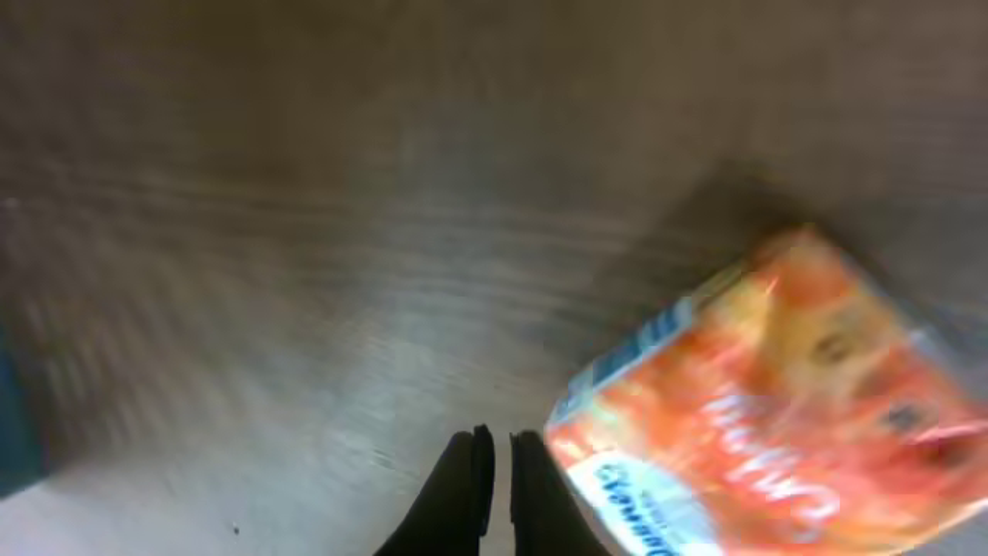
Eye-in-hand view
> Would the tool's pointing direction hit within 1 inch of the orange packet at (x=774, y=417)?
No
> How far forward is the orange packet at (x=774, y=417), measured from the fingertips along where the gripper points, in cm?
0.7 centimeters
